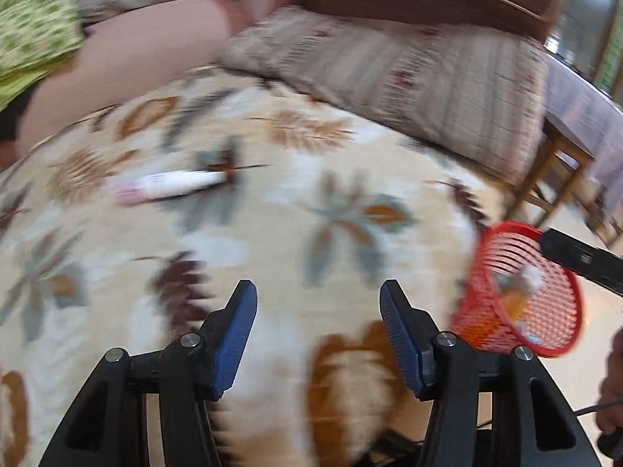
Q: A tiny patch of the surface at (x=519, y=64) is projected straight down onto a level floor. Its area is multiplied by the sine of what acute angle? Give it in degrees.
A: 45
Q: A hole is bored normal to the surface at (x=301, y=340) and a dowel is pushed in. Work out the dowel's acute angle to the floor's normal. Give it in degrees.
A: 0
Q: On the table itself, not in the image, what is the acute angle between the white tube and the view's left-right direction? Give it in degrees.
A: 14
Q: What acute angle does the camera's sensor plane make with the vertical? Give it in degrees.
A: 51
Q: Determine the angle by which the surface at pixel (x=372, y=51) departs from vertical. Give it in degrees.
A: 65
